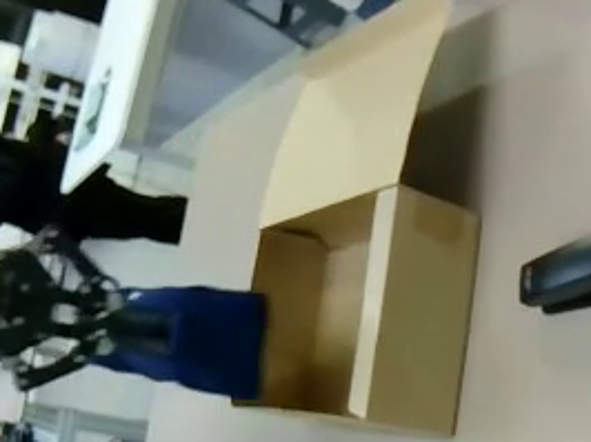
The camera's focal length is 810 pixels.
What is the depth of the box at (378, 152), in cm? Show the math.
Real size ≈ 39.2 cm
Endpoints: (346, 420), (397, 6)
Apparent size = √((397 - 346)² + (420 - 6)²) = 417 px
Depth = focal length · real size / apparent size = 810 · 39.2 / 417 = 76.1 cm
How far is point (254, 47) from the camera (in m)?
3.639
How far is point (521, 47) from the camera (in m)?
0.638
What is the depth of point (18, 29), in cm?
631.9
